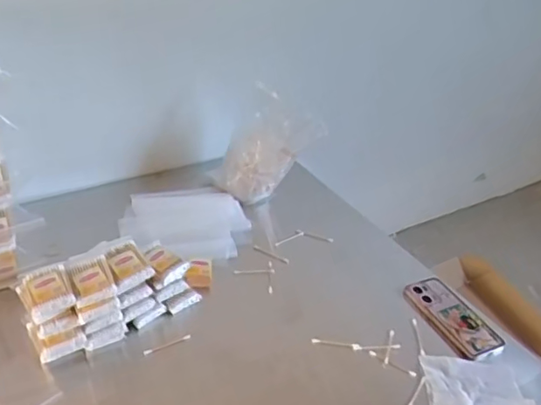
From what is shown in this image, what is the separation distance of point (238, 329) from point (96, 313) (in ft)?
0.711

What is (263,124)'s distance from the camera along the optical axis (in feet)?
3.339

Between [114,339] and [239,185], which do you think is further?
[239,185]

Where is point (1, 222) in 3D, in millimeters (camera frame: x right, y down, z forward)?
(-385, 28, 767)

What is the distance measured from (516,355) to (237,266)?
446 millimetres

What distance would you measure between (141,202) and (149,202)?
14 mm

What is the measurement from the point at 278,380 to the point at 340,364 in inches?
3.81

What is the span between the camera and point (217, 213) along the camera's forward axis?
3.336ft

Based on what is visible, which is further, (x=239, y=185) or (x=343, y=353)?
(x=239, y=185)

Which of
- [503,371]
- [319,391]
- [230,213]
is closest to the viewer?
[319,391]

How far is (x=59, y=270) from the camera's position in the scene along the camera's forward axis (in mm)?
738

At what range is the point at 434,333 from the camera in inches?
34.80

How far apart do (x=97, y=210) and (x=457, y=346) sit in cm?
72.5

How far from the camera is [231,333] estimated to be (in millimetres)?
822

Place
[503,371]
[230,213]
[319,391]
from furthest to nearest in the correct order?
[230,213] > [503,371] > [319,391]

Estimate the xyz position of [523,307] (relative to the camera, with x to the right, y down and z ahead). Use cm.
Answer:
(61.4, 25.7, 138.3)

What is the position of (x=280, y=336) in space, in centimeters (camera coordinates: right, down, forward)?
(1.5, 19.8, 81.5)

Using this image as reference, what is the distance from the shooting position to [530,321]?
4.500ft

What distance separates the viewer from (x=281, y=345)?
2.630 ft

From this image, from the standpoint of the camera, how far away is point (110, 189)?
1.127 meters

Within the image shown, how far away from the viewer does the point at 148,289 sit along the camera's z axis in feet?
2.650

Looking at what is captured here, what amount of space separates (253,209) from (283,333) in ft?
1.141
